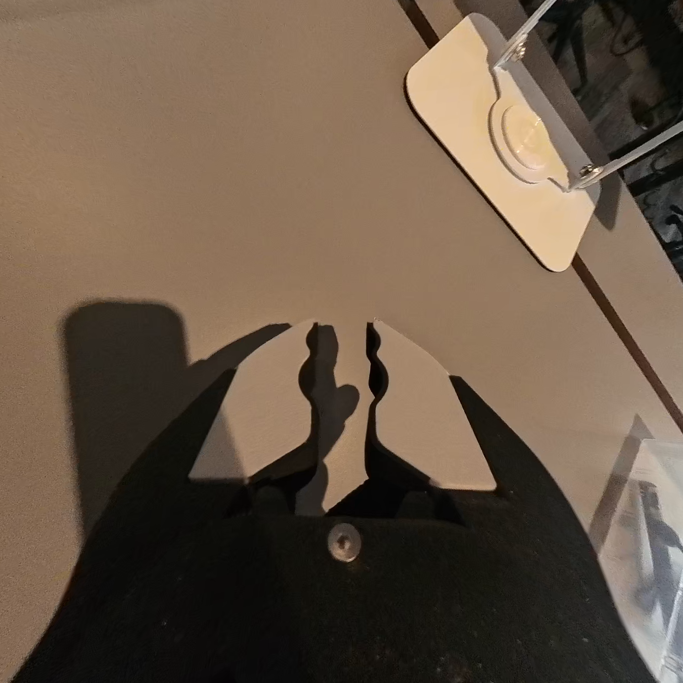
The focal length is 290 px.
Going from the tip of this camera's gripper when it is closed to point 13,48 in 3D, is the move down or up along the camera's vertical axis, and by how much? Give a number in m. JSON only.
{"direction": "up", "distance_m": 0.132}

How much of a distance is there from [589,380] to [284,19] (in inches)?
15.31

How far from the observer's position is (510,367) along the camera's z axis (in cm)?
23.9

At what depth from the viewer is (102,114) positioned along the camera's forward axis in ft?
0.485

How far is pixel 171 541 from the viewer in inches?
2.07

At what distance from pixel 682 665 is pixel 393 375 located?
0.287 metres

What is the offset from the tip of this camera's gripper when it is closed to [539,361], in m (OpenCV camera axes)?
(0.175, 0.026, 0.109)

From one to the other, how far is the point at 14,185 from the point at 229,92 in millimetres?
123

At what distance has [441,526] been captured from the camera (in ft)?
0.173

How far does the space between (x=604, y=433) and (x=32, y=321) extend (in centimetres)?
42.9

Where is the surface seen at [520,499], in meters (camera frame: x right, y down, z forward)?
(0.038, 0.034, 0.061)

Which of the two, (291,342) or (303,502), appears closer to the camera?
(291,342)

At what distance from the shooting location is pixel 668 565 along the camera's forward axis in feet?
0.724

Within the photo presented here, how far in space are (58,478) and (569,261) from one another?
1.330ft

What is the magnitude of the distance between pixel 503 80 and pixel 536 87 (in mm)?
61

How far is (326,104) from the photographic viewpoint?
20.1cm

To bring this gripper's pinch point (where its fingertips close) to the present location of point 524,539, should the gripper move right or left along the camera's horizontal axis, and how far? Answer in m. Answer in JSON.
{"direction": "right", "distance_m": 0.034}

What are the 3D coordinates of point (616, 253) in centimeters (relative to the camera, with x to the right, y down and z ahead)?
(31.2, -10.0, 32.5)

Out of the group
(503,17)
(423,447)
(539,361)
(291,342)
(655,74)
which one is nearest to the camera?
(423,447)

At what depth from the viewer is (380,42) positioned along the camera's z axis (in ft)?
0.744

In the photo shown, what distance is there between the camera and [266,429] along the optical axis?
0.074 meters

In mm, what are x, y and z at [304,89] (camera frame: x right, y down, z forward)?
(-25, -172, 196)

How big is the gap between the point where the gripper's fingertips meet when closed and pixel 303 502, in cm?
10.4

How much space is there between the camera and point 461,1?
0.894 feet

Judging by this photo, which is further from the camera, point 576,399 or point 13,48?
point 576,399

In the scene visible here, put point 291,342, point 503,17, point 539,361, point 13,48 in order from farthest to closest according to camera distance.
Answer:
point 503,17 → point 539,361 → point 13,48 → point 291,342

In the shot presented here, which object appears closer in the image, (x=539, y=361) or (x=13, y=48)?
(x=13, y=48)
